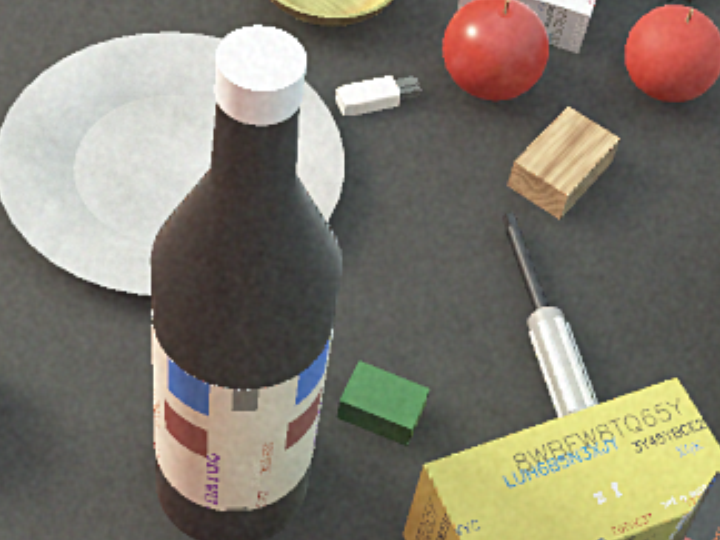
Looking at the spot at (554, 223) and the bottle at (243, 310), what sits nearer the lens is the bottle at (243, 310).
Looking at the spot at (218, 154) and the spot at (543, 323), what sits nearer the lens is the spot at (218, 154).
The spot at (507, 412) and the bottle at (243, 310) sit about 258 mm from each other.
From the lens, the spot at (154, 78) is about 835 mm away.
From the lens, the spot at (85, 192) is about 784 mm away.
The camera sees the spot at (507, 412) at a depth of 733 mm.
A string stretched from the spot at (554, 223) to the spot at (154, 78) would measure 260 mm.
